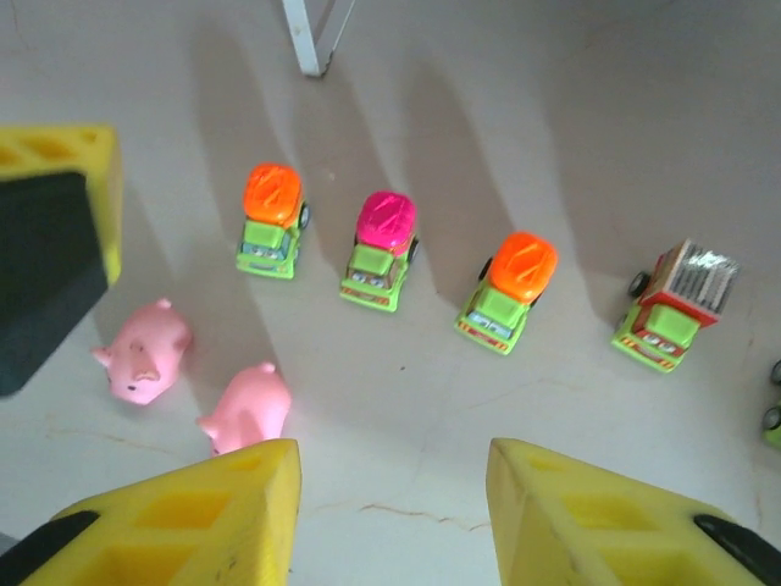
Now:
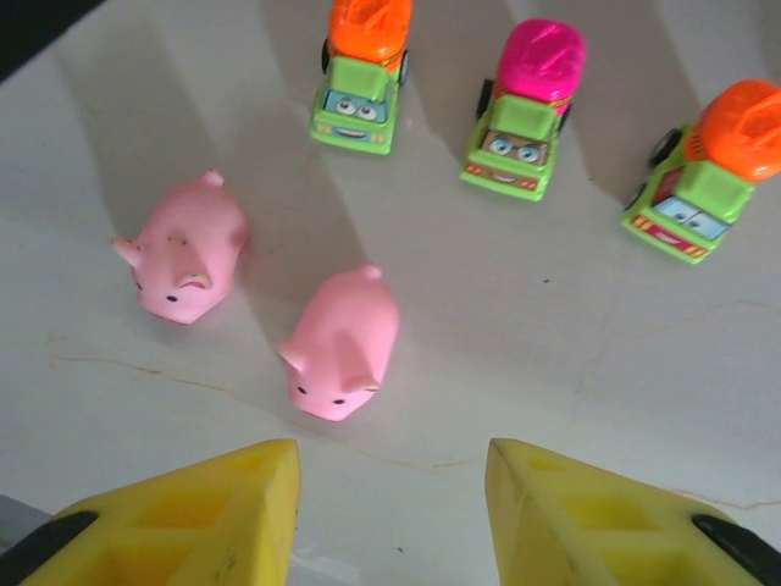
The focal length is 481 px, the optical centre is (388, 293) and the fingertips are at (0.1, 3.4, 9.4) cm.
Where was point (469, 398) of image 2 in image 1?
[344, 456]
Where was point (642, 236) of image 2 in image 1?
[468, 335]
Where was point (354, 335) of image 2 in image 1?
[252, 412]
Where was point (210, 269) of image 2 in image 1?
[158, 367]
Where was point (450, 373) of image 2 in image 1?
[331, 438]
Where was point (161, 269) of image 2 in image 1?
[124, 368]
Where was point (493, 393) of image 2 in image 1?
[362, 452]
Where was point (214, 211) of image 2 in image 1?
[163, 326]
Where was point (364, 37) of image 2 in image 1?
[265, 208]
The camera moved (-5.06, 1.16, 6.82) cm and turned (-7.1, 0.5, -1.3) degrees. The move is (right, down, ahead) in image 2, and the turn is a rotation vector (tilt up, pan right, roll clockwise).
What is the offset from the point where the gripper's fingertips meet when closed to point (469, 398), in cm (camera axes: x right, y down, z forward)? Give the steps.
Match in image 1: (344, 456)
Lens distortion: small
Without the rotation = (344, 456) rotated by (7.1, -0.5, 1.3) degrees = (338, 391)
Parallax in x = 338 - 469 = -131 px
Pixels from centre = 338 - 388 = -50 px
Depth = (focal length * move right - pixels from centre * move ahead) / parallax = (481 * (-5.06) - (-50) * 6.82) / (-131) = (-2433.86 - (-341)) / (-131) = -2092.86 / (-131) = 16.0 cm
Right of the camera = (x - centre x) * depth / focal length = (469 - 388) * 16.0 / 481 = 2.7 cm
Down from the camera = (y - centre y) * depth / focal length = (398 - 293) * 16.0 / 481 = 3.5 cm
From the fingertips = (right, down, depth) - fingertips = (2.7, 3.5, 16.0) - (0.1, 3.4, 9.4) = (2.6, 0.1, 6.6) cm
Would closing now pinch that exact spot? no
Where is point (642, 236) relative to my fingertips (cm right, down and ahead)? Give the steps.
Match in image 1: (468, 335)
Lens distortion: small
Without the rotation = (468, 335) rotated by (7.1, -0.5, 1.3) degrees = (463, 277)
Parallax in x = 463 - 642 = -179 px
Pixels from centre = 463 - 388 = 75 px
Depth = (focal length * move right - pixels from centre * move ahead) / parallax = (481 * (-5.06) - 75 * 6.82) / (-179) = (-2433.86 - 511.5) / (-179) = -2945.36 / (-179) = 16.5 cm
Right of the camera = (x - centre x) * depth / focal length = (642 - 388) * 16.5 / 481 = 8.7 cm
Down from the camera = (y - centre y) * depth / focal length = (236 - 293) * 16.5 / 481 = -2.0 cm
From the fingertips = (right, down, depth) - fingertips = (8.7, -2.0, 16.5) - (0.1, 3.4, 9.4) = (8.6, -5.4, 7.1) cm
Would closing now pinch that exact spot? no
